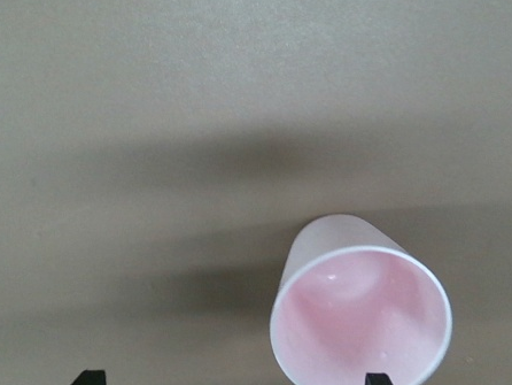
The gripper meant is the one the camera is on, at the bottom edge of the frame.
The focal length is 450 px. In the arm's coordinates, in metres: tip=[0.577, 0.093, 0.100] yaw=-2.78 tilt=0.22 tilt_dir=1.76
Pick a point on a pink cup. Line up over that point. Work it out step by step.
Pink cup: at (359, 308)
Spot straight below the gripper: (254, 263)
Gap right in the image ≈ 0.061 m
Gap up in the image ≈ -0.021 m
Image right, in the arm's axes = (cos(yaw), sin(yaw)) = (cos(-2.78), sin(-2.78)) = (-0.935, -0.354)
Image up, in the arm's axes = (-sin(yaw), cos(yaw)) = (0.354, -0.935)
Move = gap right × image right + gap up × image up = 0.061 × (-0.935, -0.354) + (-0.021) × (0.354, -0.935) = (-0.064, -0.002) m
New position = tip + move = (0.577, 0.093) + (-0.064, -0.002) = (0.513, 0.091) m
Distance to move = √((-0.064)² + (-0.002)²) = 0.064 m
Lined up before moving (within 0.02 m)? 0.064 ≥ 0.02, so no
